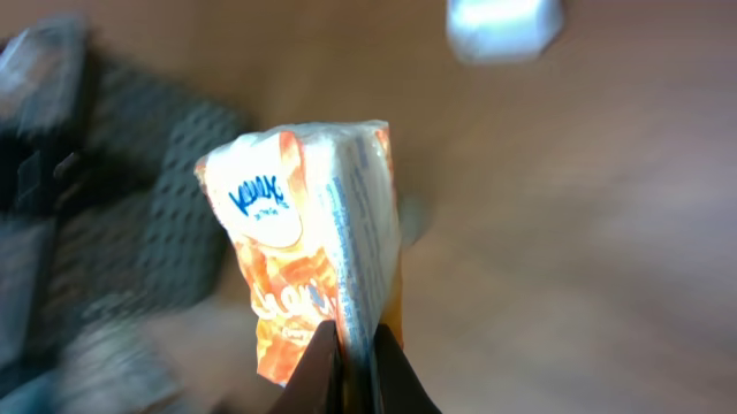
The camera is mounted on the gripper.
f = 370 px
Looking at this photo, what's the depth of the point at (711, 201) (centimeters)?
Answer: 28.2 cm
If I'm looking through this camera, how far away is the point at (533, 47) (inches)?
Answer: 14.8 in
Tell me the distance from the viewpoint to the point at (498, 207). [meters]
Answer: 0.380 m
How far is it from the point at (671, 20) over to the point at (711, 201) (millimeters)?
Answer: 155 mm
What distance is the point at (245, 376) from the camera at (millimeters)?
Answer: 590 mm
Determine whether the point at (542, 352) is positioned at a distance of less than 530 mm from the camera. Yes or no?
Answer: Yes
